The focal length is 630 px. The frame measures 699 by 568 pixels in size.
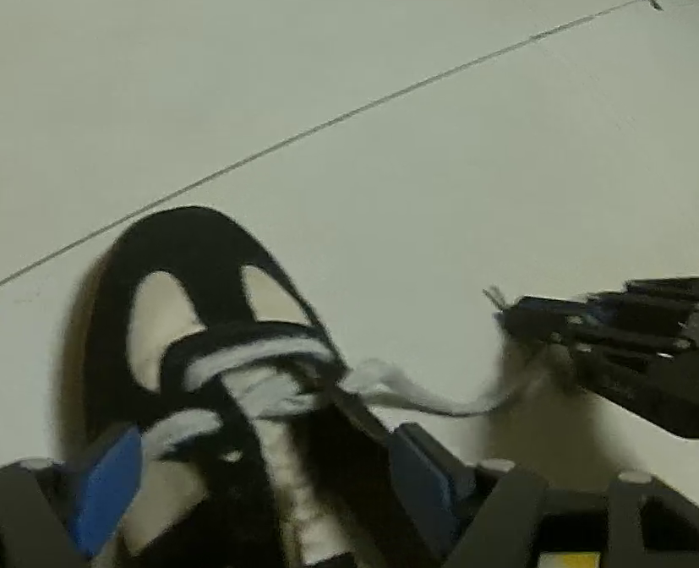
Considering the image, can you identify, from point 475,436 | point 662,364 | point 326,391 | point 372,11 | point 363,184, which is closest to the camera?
point 326,391

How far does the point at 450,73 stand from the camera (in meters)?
0.464

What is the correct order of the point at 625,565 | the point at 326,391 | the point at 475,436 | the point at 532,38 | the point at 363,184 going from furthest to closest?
the point at 532,38 > the point at 363,184 > the point at 475,436 > the point at 326,391 > the point at 625,565

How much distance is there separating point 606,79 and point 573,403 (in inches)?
16.26

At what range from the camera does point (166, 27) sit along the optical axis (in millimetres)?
339

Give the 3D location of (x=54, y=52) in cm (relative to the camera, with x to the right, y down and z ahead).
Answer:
(-15.3, -12.4, 29.2)

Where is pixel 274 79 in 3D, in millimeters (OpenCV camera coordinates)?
(-43, -122, 360)

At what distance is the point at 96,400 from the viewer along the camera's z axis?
20.0 centimetres

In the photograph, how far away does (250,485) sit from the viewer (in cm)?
17.2

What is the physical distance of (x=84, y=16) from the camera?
0.314 meters

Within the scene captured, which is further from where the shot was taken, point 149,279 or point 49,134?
point 49,134

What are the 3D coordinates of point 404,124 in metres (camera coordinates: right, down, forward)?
(0.037, -0.103, 0.401)

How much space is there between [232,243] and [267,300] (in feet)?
0.095

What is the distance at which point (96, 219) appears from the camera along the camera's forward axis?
0.265 meters

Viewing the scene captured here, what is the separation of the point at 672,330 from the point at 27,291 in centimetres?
30.2

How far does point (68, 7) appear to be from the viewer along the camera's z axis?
311 mm

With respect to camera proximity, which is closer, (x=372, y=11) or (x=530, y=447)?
(x=530, y=447)

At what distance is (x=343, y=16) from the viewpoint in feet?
1.401

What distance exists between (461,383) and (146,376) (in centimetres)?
18.3

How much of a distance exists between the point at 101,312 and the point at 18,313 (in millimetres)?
45

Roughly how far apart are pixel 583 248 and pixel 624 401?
0.637 feet

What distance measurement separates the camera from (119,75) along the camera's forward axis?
30.6cm
